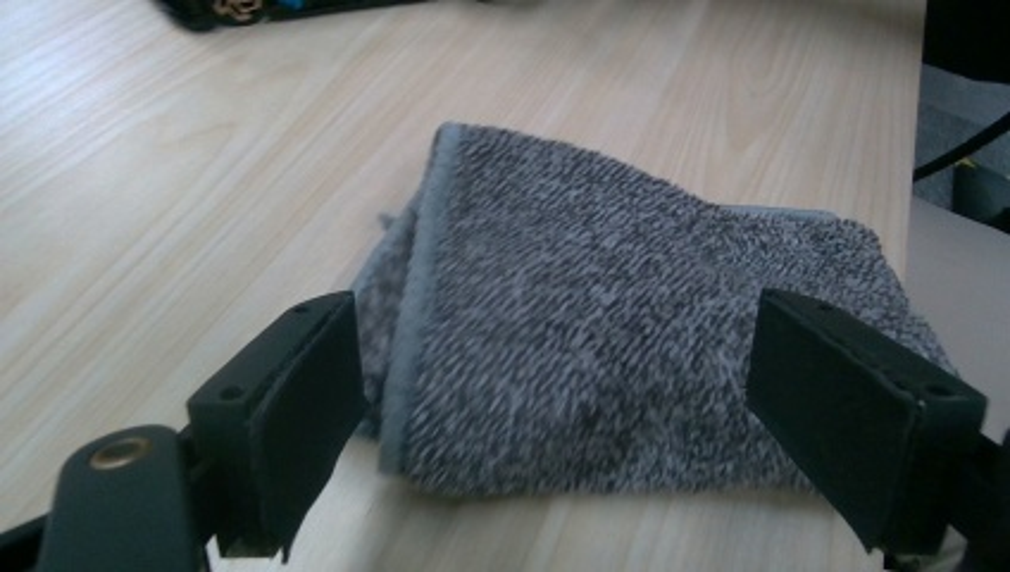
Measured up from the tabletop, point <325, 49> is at 0.0 cm.
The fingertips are 4.3 cm off the tabletop.
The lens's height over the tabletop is 14.4 cm.
